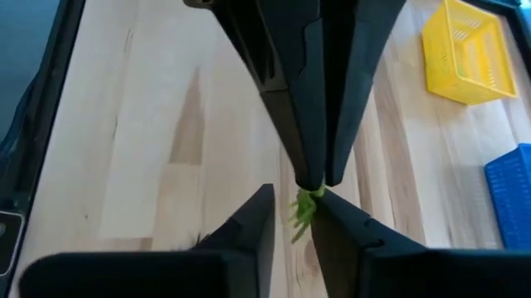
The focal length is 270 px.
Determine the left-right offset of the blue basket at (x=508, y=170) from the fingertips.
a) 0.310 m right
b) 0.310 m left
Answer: a
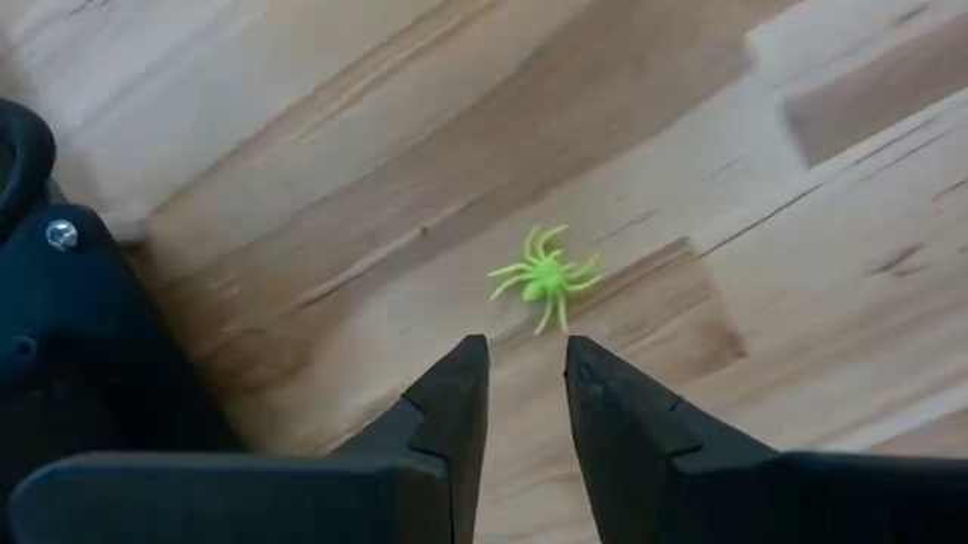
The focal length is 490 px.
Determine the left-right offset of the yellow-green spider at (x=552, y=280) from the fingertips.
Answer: 0.011 m right.
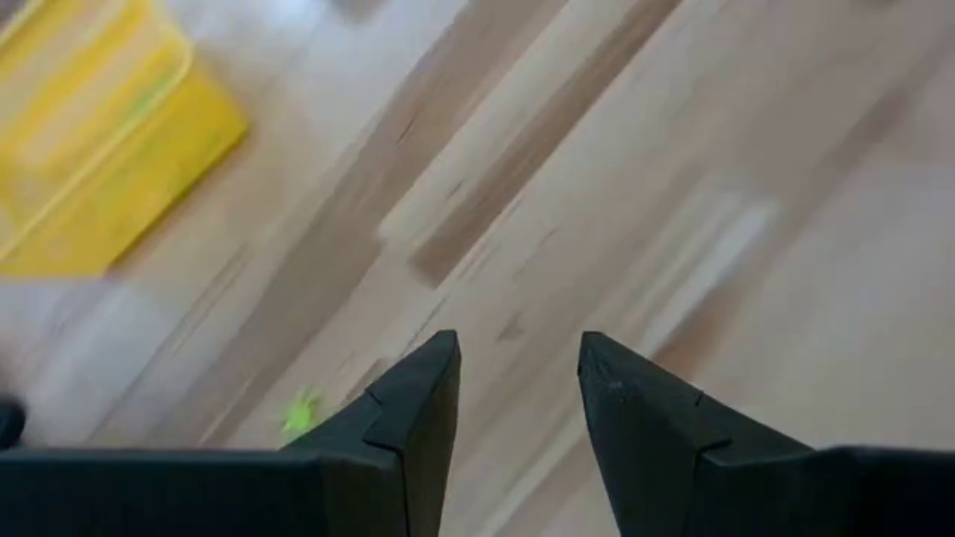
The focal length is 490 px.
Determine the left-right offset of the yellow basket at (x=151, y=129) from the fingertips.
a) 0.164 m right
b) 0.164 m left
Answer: b
